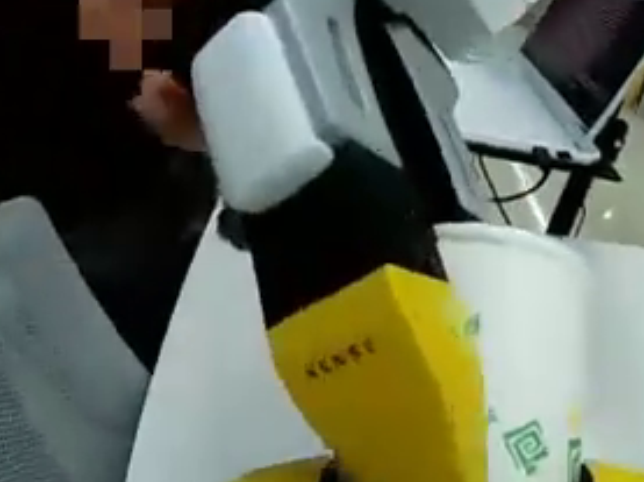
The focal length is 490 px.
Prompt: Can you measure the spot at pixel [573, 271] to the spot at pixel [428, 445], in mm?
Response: Around 51 millimeters.

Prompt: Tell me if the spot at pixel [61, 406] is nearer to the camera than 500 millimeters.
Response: Yes.

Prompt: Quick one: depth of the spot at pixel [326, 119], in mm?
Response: About 74 millimeters from the camera.

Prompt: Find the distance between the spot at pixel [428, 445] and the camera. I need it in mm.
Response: The spot at pixel [428, 445] sits about 71 millimeters away.

